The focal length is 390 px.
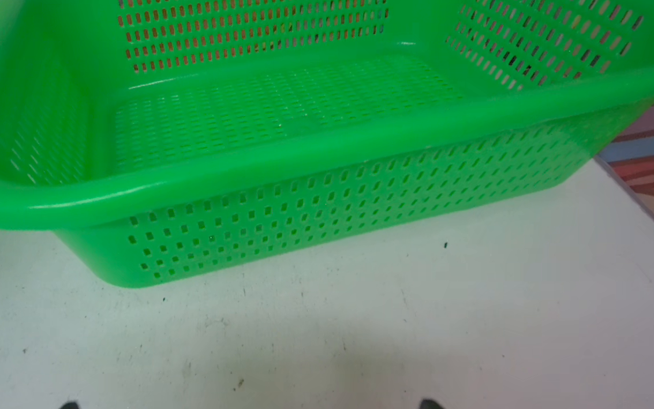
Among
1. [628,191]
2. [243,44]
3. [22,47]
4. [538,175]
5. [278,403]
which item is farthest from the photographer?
[243,44]

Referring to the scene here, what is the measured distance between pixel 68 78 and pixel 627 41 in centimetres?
35.3

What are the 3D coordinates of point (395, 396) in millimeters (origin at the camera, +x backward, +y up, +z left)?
(-181, -78, -28)

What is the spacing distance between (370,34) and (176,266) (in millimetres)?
293

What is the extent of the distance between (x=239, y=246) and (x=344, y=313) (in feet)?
0.205

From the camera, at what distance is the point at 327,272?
0.219 meters

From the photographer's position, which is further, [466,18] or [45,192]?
[466,18]

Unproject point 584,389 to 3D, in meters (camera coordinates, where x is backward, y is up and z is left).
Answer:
(-0.196, -0.075, -0.108)

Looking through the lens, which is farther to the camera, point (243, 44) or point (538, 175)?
point (243, 44)

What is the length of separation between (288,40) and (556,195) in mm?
239

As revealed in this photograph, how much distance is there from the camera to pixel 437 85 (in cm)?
35.5

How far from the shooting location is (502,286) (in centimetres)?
22.8

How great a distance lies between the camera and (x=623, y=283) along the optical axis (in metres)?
0.239

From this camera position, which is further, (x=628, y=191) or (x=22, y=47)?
(x=628, y=191)

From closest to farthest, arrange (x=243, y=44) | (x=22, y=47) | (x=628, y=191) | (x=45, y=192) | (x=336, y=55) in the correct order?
(x=45, y=192)
(x=22, y=47)
(x=628, y=191)
(x=243, y=44)
(x=336, y=55)

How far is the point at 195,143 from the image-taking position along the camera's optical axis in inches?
11.16

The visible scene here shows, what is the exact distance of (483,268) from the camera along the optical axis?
23.4cm

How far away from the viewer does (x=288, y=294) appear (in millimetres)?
207

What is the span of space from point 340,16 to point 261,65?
85 mm

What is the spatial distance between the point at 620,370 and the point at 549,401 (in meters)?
0.039

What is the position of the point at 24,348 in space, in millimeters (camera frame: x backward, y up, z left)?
(-166, -67, 150)

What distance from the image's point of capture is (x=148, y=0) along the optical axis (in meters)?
0.294

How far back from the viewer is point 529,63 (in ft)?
1.025
